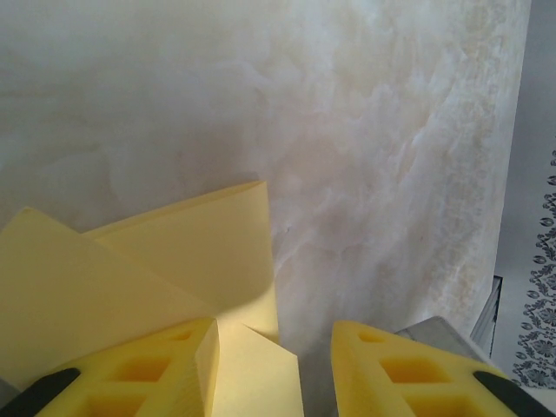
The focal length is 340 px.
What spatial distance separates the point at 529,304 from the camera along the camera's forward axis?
1.664 ft

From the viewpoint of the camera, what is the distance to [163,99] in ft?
0.25

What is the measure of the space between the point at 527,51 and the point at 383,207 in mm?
395

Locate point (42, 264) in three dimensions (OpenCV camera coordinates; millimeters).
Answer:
(-42, 10, 62)

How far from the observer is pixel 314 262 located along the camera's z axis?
0.433 feet

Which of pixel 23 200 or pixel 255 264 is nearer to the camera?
pixel 23 200

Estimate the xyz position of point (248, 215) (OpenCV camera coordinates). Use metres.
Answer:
(-0.007, 0.001, 0.098)

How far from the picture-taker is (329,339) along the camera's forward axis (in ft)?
0.50

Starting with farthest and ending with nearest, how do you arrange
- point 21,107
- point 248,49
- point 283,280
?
point 283,280 → point 248,49 → point 21,107

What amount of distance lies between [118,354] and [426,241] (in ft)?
0.68

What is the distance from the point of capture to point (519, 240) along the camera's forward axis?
486 mm

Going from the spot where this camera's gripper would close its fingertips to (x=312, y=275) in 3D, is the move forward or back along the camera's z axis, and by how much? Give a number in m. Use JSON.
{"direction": "forward", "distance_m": 0.039}

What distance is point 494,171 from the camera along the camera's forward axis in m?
0.36

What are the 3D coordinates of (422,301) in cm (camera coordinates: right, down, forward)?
(10.8, 6.5, 24.5)

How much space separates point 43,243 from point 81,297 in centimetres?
1.3

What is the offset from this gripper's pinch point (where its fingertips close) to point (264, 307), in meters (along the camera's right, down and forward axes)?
(-0.003, -0.004, 0.015)

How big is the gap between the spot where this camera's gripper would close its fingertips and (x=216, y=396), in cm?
2.7

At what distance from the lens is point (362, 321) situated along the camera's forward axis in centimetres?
17.4

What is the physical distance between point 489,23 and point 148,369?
0.32 metres

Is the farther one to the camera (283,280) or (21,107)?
(283,280)

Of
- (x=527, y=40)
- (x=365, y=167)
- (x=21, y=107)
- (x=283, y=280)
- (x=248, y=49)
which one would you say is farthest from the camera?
(x=527, y=40)

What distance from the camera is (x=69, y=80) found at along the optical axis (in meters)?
0.06

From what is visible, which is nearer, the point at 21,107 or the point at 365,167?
the point at 21,107

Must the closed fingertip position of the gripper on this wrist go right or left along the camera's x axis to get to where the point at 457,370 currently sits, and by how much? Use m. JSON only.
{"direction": "right", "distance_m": 0.034}

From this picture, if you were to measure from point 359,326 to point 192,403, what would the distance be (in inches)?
1.68

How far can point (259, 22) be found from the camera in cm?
9.3

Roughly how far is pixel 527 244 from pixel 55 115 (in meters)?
0.58
